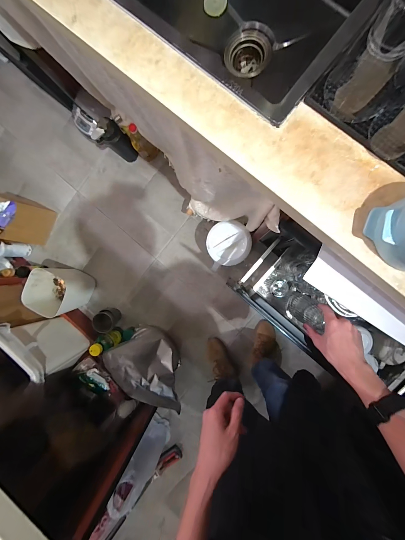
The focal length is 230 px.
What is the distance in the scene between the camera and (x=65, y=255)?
1.239m

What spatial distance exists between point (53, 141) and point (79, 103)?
1.037 feet

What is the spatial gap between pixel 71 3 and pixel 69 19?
0.020m

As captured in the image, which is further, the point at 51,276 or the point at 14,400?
the point at 51,276

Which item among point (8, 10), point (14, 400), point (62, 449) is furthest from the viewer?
point (62, 449)

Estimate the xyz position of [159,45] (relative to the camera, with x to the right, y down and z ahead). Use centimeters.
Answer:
(-6.1, -32.4, 33.0)

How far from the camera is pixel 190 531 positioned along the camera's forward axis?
0.309 metres

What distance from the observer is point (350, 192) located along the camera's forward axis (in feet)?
1.032

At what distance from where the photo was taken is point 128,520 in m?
1.103

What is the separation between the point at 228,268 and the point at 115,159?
79.7 cm

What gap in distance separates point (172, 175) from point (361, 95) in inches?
37.03

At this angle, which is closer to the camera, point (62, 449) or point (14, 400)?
point (14, 400)

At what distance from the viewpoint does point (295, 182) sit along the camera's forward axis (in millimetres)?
320

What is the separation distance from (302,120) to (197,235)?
836mm

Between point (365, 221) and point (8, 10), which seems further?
point (8, 10)

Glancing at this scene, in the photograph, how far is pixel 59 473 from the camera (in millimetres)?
841

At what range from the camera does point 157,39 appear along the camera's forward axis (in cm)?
32.9

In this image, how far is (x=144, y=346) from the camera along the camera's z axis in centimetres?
94.7

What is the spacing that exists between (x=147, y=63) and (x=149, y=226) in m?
0.875

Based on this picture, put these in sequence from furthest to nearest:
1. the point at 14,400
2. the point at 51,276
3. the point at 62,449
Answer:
the point at 51,276 → the point at 62,449 → the point at 14,400

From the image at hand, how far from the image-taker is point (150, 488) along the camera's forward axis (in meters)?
1.169

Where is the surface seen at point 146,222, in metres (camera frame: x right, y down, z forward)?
(-0.287, -0.244, 1.181)

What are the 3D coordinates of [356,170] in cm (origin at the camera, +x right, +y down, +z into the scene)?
(20.8, -13.5, 31.0)
